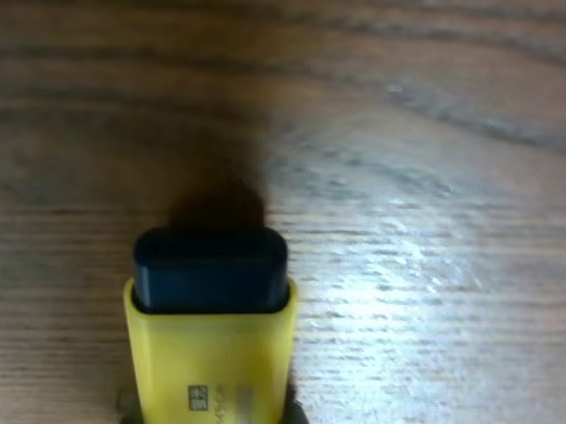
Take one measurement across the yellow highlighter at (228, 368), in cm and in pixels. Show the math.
True size: about 2.3 cm
Endpoints: (133, 368), (288, 368)
Size in pixels = 288 - 133 = 155 px
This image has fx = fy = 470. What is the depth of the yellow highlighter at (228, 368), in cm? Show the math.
Distance from the camera = focal length * true size / size in pixels = 470 * 2.3 / 155 = 7.0 cm
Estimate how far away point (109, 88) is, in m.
0.063
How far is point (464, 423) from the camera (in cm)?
9.9
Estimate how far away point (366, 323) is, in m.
0.084
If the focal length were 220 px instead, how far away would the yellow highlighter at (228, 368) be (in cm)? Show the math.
Distance from the camera = focal length * true size / size in pixels = 220 * 2.3 / 155 = 3.3 cm
